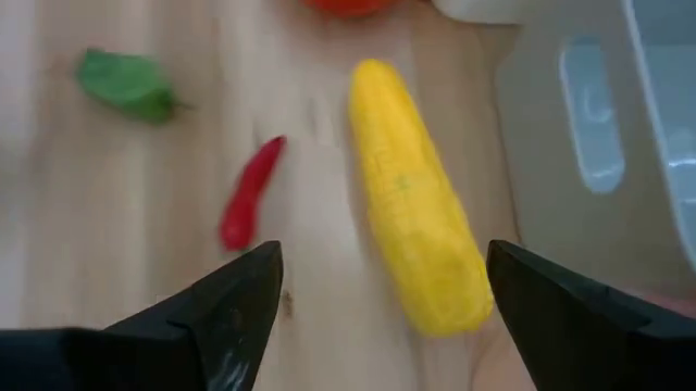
After rotating the image 180 degrees, would the small green pepper at [128, 84] be shown lower than the yellow corn cob?
Answer: Yes
Cutting the photo along a vertical line between the small red chili at [249, 190] and the yellow corn cob, which half, left or right, would the small red chili at [249, 190] end up in?
Answer: Left
If a finger tracing straight across the picture must touch the small red chili at [249, 190] before the yellow corn cob, does it start from the left or right?
Answer: Left
Treating the picture as a map oriented with south at the top, which is further south: the small green pepper at [128, 84] or the yellow corn cob?
Answer: The small green pepper
